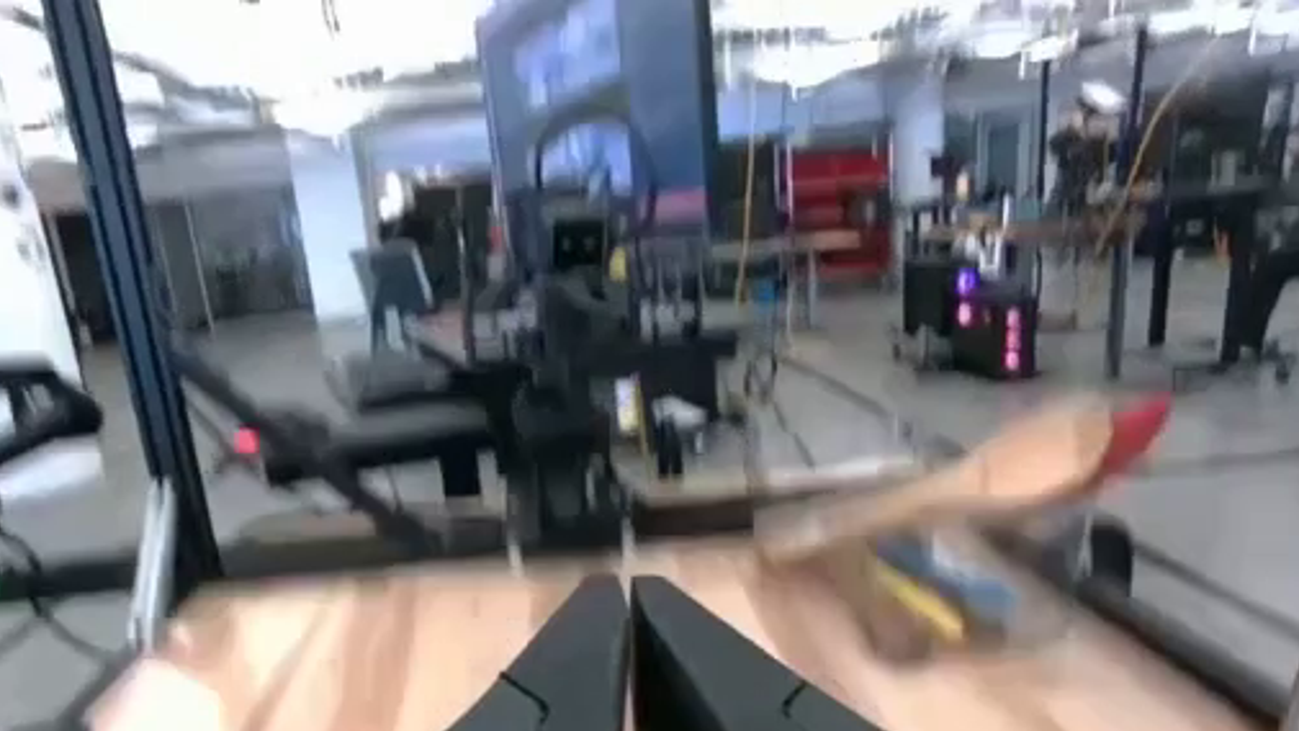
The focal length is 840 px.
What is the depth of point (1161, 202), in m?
4.335
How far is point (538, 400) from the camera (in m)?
0.769
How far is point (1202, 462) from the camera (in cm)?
336.1
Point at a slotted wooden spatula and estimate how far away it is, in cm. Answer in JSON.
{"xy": [1048, 459], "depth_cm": 50.8}
